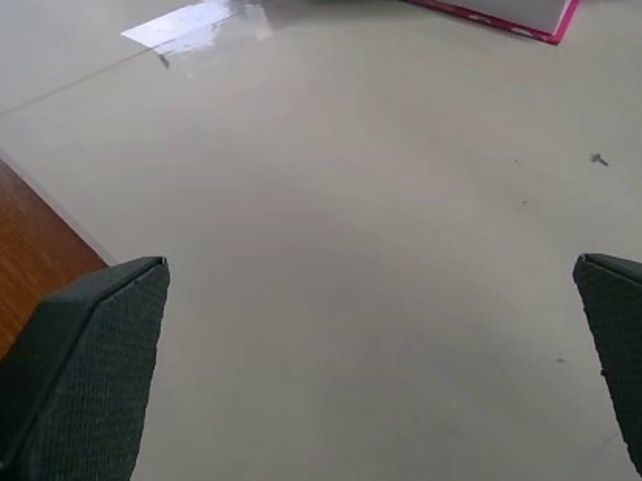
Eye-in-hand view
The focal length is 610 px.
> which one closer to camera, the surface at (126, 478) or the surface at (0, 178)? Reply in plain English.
The closer one is the surface at (126, 478).
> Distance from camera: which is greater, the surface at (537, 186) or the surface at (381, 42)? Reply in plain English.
the surface at (381, 42)
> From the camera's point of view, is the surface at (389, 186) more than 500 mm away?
nope
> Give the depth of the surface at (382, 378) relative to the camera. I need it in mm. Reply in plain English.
It's roughly 161 mm from the lens.
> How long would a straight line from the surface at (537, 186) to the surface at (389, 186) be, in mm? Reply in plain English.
57 mm or so.
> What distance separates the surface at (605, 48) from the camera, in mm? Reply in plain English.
Somewhere near 308 mm.
